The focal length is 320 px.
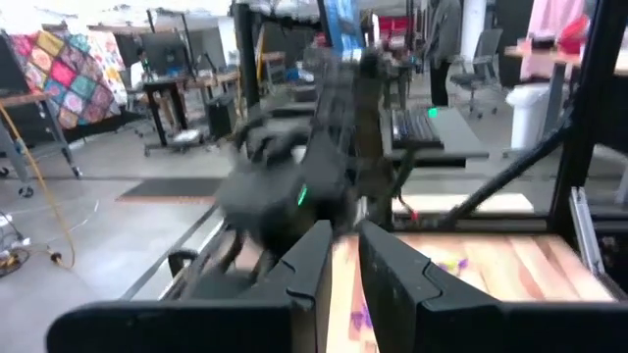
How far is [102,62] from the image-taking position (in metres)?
5.144

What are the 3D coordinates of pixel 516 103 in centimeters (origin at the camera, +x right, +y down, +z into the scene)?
(188.4, -71.7, 297.2)

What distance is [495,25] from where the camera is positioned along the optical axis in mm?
4225

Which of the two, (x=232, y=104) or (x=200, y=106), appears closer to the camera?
(x=232, y=104)

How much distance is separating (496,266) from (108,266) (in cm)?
235.8

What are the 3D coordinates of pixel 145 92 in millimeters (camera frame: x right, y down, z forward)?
(-2167, -1100, 3997)

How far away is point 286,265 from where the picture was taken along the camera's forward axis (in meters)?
0.071

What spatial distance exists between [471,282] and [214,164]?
3.485 metres

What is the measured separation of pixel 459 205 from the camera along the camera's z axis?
661 millimetres

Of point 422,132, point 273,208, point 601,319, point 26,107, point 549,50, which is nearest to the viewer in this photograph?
point 601,319

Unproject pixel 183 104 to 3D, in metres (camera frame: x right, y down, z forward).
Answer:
(-1.895, -1.063, 4.483)

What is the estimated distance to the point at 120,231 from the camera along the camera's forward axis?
8.238 feet

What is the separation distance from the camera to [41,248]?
7.827 ft

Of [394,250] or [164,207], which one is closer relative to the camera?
[394,250]

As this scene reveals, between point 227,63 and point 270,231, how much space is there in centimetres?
534.6

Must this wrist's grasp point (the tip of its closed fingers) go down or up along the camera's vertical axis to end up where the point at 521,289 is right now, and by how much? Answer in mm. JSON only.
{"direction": "down", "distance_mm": 164}

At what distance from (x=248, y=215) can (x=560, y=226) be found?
0.674 m

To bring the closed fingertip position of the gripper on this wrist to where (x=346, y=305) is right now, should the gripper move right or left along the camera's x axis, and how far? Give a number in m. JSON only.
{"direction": "right", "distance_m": 0.040}

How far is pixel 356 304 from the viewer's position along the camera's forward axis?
53.0 centimetres

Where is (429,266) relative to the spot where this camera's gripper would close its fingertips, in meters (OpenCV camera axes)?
(0.016, 0.001, -0.037)

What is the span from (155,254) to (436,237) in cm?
207.7

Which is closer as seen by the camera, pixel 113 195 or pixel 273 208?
pixel 273 208

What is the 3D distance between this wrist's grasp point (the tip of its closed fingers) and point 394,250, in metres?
0.030

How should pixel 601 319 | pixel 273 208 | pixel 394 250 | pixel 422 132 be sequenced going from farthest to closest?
pixel 422 132, pixel 273 208, pixel 394 250, pixel 601 319

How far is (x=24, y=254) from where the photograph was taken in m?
2.334

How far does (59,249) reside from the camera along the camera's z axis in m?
2.358

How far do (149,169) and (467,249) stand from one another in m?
3.900
